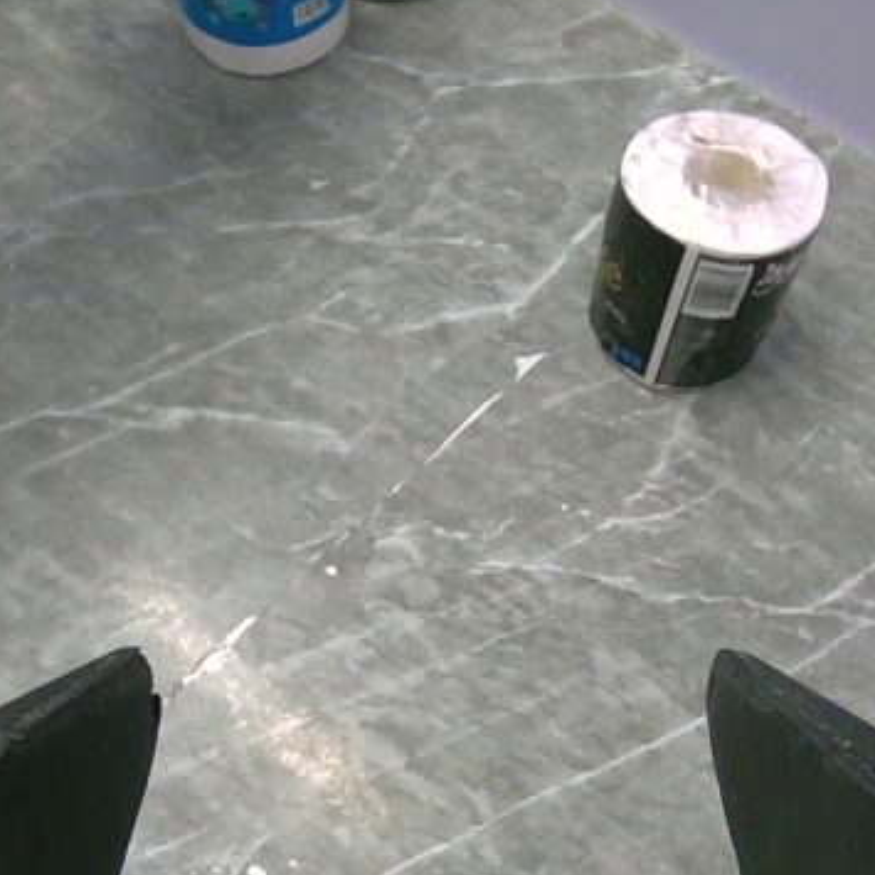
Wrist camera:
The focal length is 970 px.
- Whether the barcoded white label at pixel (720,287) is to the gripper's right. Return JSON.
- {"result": true}
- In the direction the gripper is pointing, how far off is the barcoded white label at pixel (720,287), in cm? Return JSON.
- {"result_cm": 31.1}
